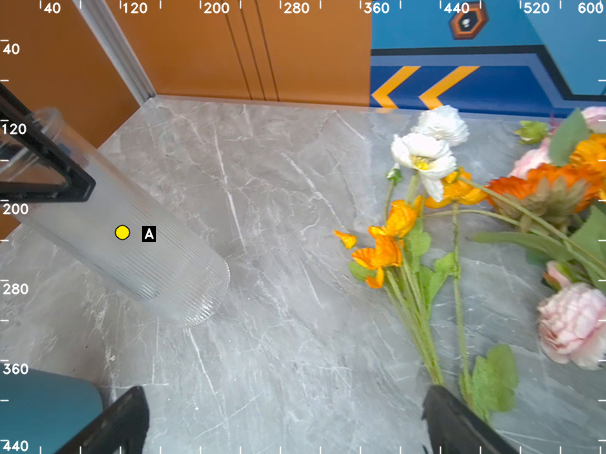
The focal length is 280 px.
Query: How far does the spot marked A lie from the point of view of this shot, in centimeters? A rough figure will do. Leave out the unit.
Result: 21
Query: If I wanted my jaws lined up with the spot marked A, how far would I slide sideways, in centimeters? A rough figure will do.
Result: 12 left
